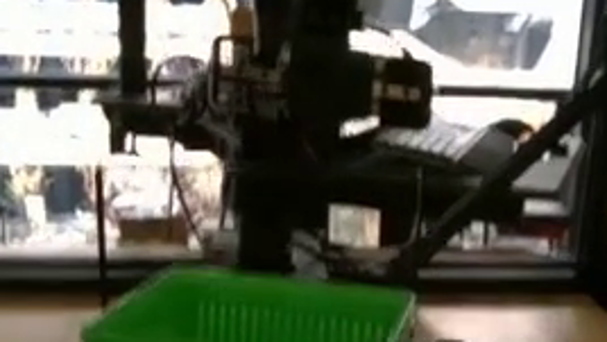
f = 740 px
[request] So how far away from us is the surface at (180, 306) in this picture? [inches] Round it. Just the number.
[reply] 23
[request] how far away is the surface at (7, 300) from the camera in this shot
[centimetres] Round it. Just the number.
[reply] 76
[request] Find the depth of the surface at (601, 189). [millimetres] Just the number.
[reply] 822
